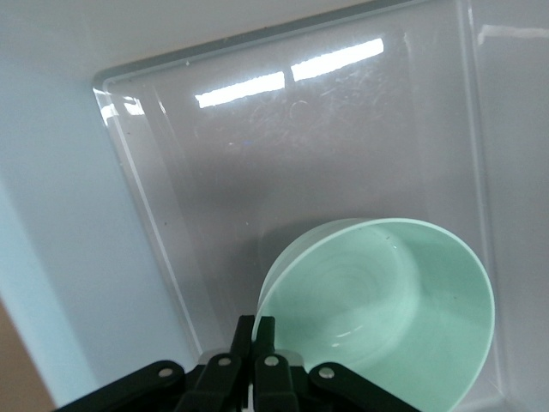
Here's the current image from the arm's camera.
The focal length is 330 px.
[INFO] depth reading for point (x=351, y=342) (inches): 8
[INFO] viewer distance to point (x=241, y=160) (inches): 8
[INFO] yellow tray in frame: N
[INFO] bowl pixel: (x=386, y=309)
